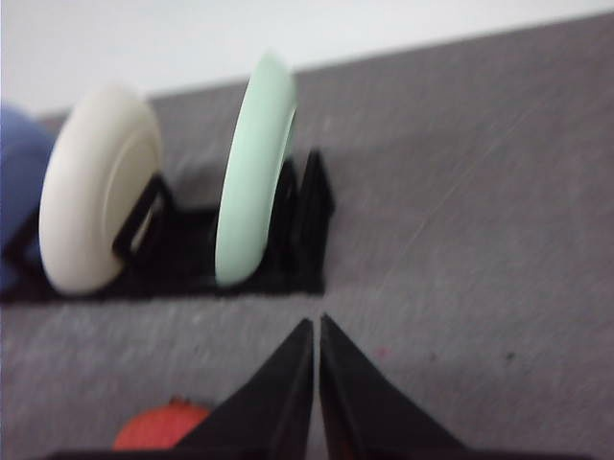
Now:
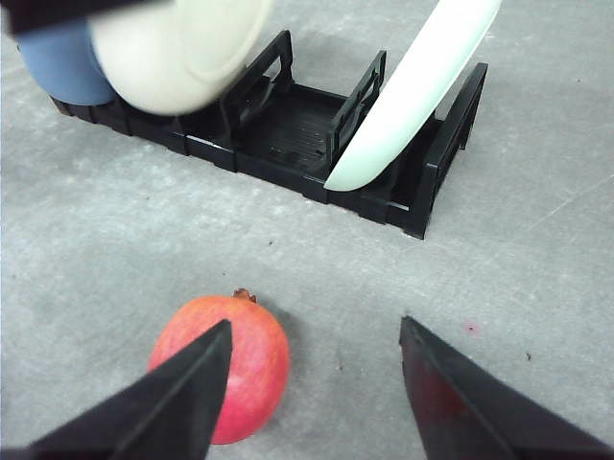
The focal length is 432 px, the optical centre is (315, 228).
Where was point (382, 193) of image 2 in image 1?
[273, 272]
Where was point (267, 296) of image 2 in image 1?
[205, 396]
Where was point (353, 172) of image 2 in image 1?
[235, 262]
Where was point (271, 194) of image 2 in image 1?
[187, 307]
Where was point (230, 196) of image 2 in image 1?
[151, 323]
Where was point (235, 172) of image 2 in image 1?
[149, 300]
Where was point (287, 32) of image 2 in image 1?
[157, 175]
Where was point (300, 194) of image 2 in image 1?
[212, 297]
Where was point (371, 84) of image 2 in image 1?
hidden
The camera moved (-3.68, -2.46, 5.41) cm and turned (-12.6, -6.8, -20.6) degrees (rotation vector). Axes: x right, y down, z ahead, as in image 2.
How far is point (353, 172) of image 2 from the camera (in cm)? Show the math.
Match in image 1: (235, 262)
Lens distortion: small
With the camera's turn undone = (235, 262) rotated by (12.6, 6.8, 20.6) degrees = (296, 147)
Shift in x = 296 - 353 = -57 px
Pixels from centre = 296 - 315 = -19 px
Depth = (focal length * move right - pixels from centre * move ahead) / shift = (432 * (-3.68) - (-19) * 5.41) / (-57) = (-1589.76 - (-102.79)) / (-57) = -1486.97 / (-57) = 26.1 cm
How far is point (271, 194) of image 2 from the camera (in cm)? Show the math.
Match in image 1: (187, 307)
Lens distortion: small
With the camera's turn undone = (187, 307) rotated by (12.6, 6.8, 20.6) degrees = (239, 173)
Shift in x = 239 - 271 = -32 px
Pixels from centre = 239 - 315 = -76 px
Depth = (focal length * move right - pixels from centre * move ahead) / shift = (432 * (-3.68) - (-76) * 5.41) / (-32) = (-1589.76 - (-411.16)) / (-32) = -1178.6 / (-32) = 36.8 cm
